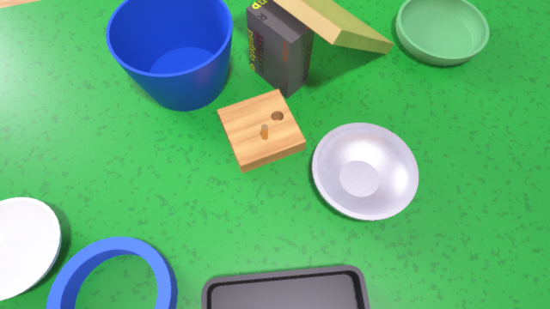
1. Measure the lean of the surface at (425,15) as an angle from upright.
89°
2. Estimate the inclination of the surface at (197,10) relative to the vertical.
10°
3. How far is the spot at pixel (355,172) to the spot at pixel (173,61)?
24.0 centimeters
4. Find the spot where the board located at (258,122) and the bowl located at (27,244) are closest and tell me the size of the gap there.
16.4 centimeters
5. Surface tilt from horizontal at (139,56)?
78°
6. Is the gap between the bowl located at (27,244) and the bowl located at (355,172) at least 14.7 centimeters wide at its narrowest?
yes
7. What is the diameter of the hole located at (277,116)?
1.3 centimeters
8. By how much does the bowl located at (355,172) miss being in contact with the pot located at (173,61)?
11.9 centimeters
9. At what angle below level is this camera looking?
64°
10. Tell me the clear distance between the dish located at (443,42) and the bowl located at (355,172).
11.6 centimeters
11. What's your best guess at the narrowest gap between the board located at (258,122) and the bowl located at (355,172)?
1.4 centimeters
